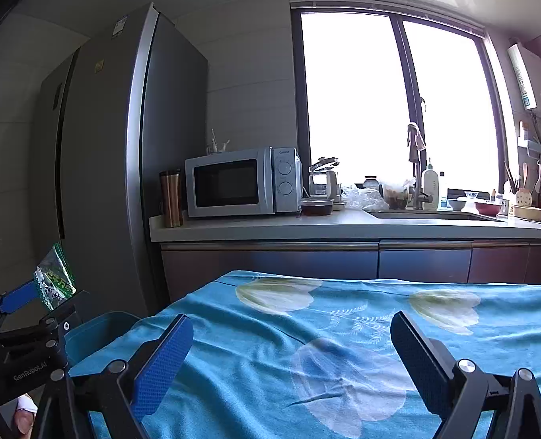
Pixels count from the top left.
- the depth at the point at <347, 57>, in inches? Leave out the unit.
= 48.3
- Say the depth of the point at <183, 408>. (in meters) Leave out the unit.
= 0.171
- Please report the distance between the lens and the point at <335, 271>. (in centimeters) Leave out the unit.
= 69.4
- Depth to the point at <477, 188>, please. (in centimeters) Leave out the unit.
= 115.5
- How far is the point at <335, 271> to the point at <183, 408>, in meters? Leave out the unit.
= 0.595
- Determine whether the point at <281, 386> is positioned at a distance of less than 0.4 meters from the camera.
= Yes
